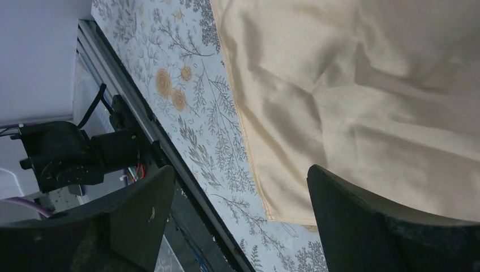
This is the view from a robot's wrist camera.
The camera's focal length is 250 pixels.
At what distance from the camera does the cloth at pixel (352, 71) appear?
That's 17.4 centimetres.
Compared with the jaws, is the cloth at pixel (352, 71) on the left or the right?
Confirmed: right.
